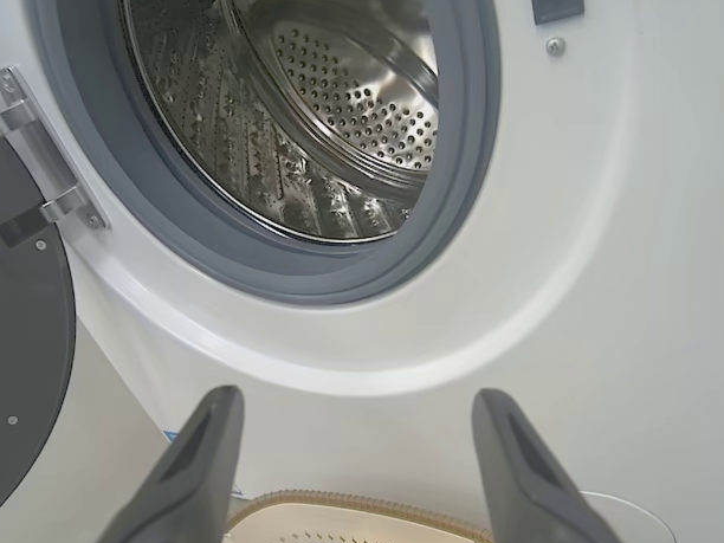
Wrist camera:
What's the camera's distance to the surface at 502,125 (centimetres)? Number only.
31.3
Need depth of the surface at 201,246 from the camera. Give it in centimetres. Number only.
46.8
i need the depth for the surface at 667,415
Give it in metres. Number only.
0.352
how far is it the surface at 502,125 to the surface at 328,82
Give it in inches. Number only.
16.2
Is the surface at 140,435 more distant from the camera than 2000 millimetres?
No
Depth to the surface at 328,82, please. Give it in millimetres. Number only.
684
